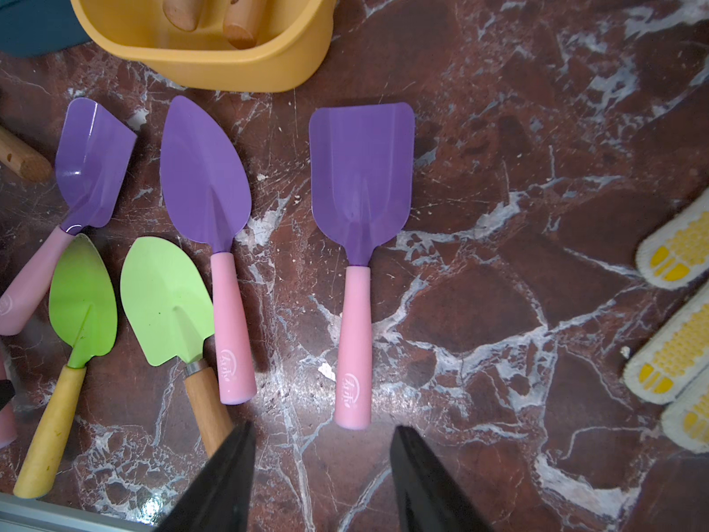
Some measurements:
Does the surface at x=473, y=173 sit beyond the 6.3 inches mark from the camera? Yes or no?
yes

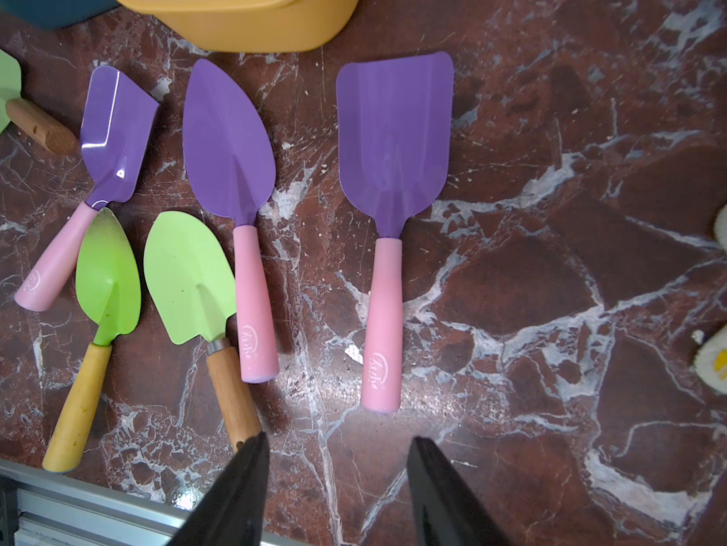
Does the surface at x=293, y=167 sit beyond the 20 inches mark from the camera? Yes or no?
no

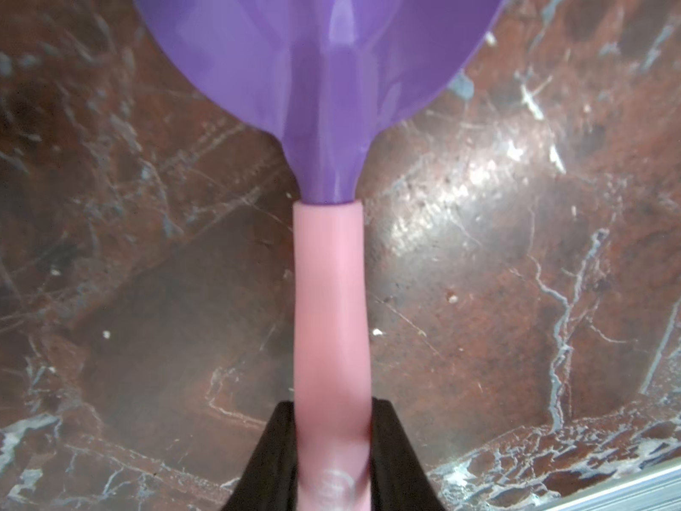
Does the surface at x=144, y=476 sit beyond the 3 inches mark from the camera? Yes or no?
yes

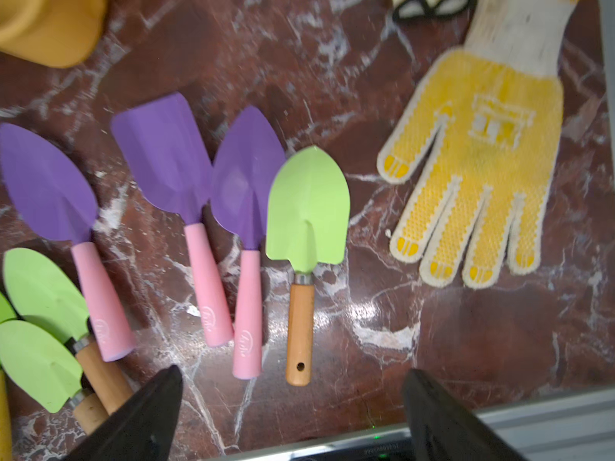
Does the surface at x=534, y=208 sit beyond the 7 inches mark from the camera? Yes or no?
yes

